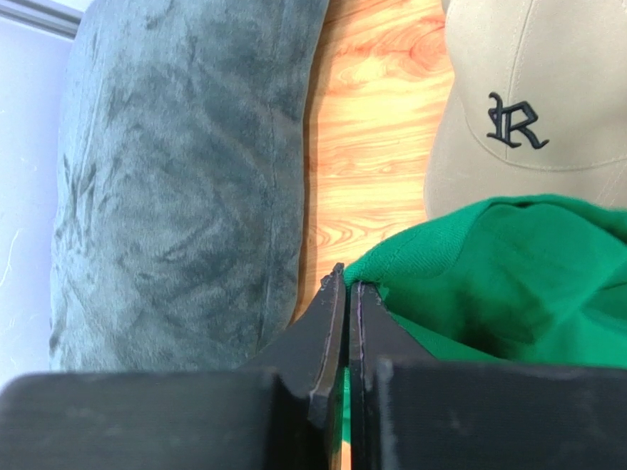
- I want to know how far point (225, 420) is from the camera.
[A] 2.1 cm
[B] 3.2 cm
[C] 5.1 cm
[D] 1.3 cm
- B
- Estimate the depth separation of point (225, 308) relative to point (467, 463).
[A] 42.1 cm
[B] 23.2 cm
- A
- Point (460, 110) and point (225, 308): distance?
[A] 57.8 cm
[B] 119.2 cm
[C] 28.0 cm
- C
